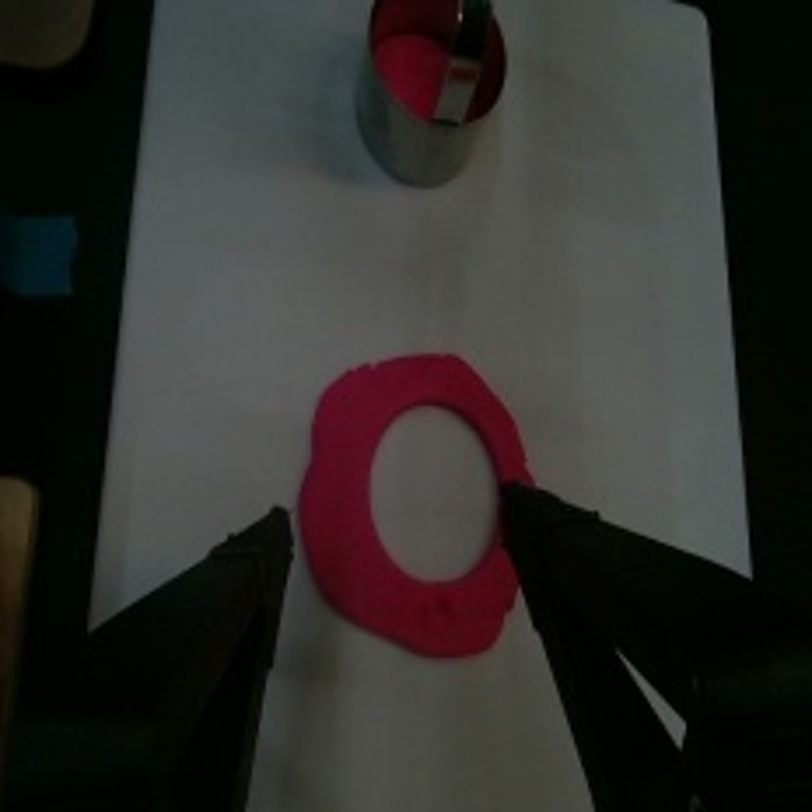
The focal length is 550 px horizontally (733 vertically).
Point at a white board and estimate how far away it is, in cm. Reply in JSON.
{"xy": [288, 194], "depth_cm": 25.2}
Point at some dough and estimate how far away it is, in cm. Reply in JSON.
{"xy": [414, 607], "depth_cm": 23.1}
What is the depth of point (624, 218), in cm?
29.1
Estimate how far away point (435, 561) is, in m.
0.24
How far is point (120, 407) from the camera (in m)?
0.22
